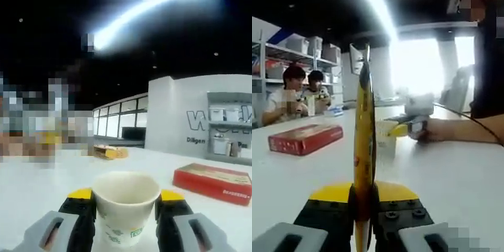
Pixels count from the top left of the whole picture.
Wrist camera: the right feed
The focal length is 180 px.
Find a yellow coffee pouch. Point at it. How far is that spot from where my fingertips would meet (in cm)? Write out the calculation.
Where the fingertips would meet: pixel (366, 169), depth: about 12.4 cm
Yellow coffee pouch: pixel (364, 149), depth: about 10.0 cm
Ahead = object depth - fingertip depth = 10.0 - 12.4 = -2.4 cm
Right of the fingertips: about -0.1 cm
Down from the fingertips: about -2.3 cm
Distance = sqrt(ahead^2 + right^2 + down^2) = sqrt((-2.4)^2 + (-0.1)^2 + (-2.3)^2) = 3.3 cm
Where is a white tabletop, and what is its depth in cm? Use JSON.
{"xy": [255, 186], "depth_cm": 26.7}
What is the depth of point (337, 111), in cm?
149.5
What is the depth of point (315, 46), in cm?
394.8
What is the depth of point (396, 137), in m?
0.417
